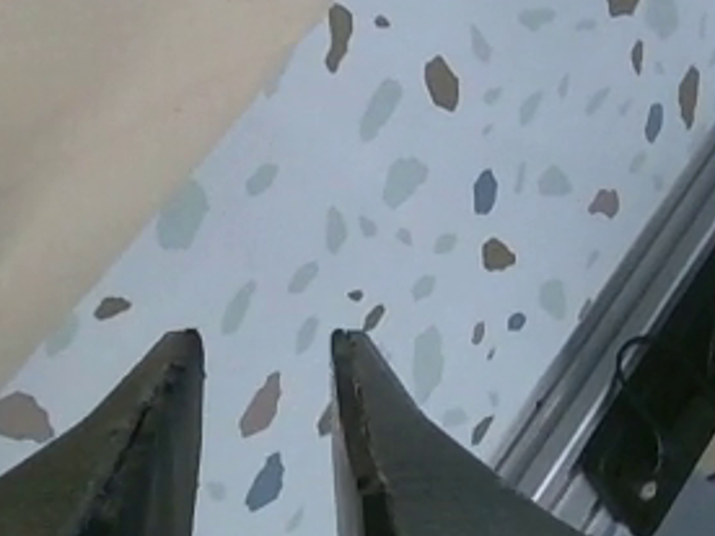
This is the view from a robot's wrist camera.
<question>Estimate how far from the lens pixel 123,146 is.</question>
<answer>Approximately 9.9 in.</answer>
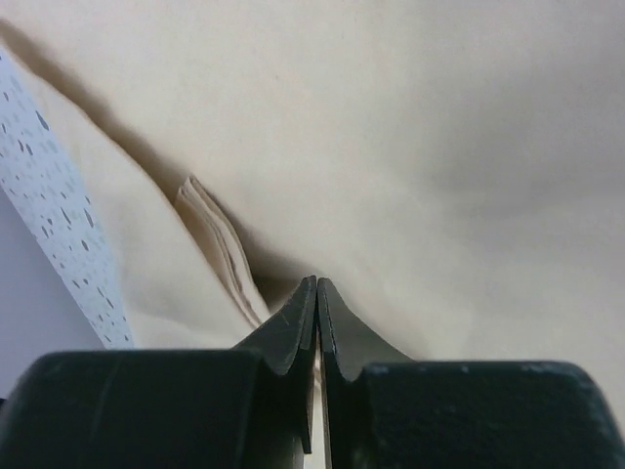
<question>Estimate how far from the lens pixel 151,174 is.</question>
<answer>Approximately 12.7 in.</answer>
